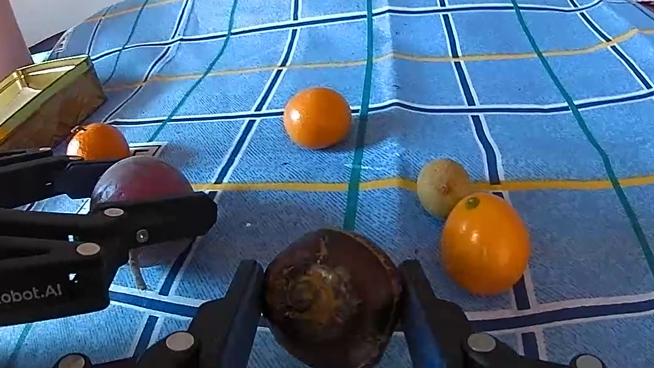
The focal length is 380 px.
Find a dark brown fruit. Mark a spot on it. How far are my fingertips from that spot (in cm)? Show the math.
Where the fingertips would meet: pixel (329, 276), depth ≈ 12.9 cm
Dark brown fruit: pixel (332, 299), depth ≈ 9.5 cm
Ahead = object depth − fingertip depth = 9.5 − 12.9 = -3.4 cm
Right of the fingertips ≈ 0.0 cm
Down from the fingertips ≈ -0.3 cm
Distance = √(ahead² + right² + down²) = √((-3.4)² + 0.0² + (-0.3)²) = 3.4 cm
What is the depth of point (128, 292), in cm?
15.6
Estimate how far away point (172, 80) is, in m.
0.346
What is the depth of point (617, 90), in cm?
22.0
